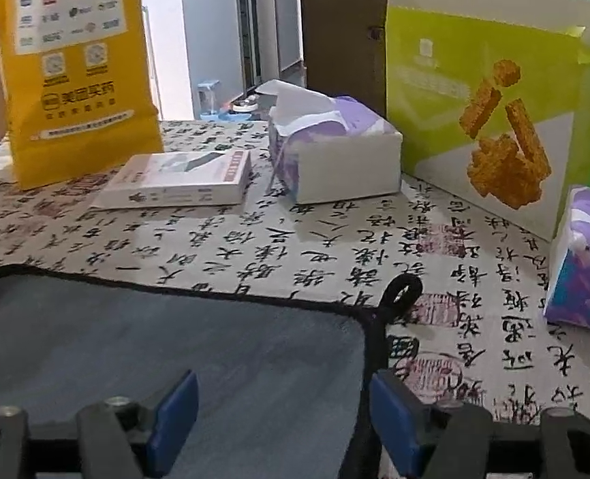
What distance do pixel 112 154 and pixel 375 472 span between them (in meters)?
0.475

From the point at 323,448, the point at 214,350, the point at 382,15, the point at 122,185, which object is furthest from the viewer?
the point at 382,15

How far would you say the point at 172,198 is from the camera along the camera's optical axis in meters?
0.462

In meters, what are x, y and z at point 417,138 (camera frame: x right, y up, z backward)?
(0.120, 0.099, -0.478)

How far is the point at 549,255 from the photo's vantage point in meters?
0.368

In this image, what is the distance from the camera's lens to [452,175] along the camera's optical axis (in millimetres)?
457

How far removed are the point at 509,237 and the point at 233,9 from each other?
3.373 m

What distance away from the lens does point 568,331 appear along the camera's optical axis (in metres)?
0.290

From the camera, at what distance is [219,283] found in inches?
14.03

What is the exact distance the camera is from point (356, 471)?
204 mm

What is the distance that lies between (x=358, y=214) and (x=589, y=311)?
0.715ft

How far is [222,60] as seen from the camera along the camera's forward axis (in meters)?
3.265

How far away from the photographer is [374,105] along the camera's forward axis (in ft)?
3.865

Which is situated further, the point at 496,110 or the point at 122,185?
the point at 122,185

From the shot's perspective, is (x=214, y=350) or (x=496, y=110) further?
(x=496, y=110)

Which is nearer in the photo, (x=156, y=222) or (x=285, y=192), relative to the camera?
(x=156, y=222)

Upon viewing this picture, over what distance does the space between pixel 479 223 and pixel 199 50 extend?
2855 millimetres

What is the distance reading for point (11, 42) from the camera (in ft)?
1.467

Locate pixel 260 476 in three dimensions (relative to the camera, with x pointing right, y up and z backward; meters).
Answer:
(-0.015, -0.102, -0.200)

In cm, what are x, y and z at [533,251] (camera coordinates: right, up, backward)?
(19.0, -0.8, -37.4)

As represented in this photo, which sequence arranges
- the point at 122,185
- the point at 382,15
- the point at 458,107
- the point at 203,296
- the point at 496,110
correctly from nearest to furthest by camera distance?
1. the point at 203,296
2. the point at 496,110
3. the point at 458,107
4. the point at 122,185
5. the point at 382,15

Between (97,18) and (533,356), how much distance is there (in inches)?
19.70

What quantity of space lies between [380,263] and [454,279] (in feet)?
0.185
